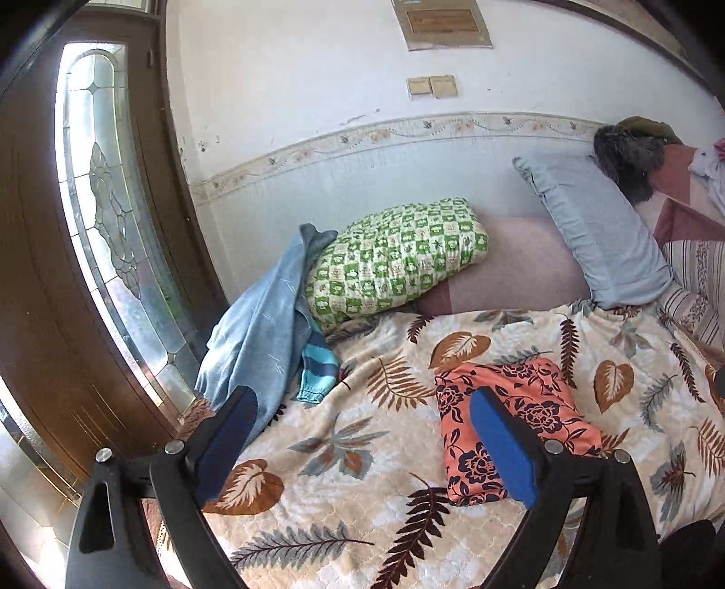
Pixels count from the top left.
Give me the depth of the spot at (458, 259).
Around 65.6 centimetres.

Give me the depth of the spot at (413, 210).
Around 79.8 centimetres.

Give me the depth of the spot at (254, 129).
Around 87.3 centimetres.

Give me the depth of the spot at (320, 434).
Around 46.7 centimetres.

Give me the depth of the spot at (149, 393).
Around 72.2 centimetres.

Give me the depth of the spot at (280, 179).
Around 96.7 centimetres.

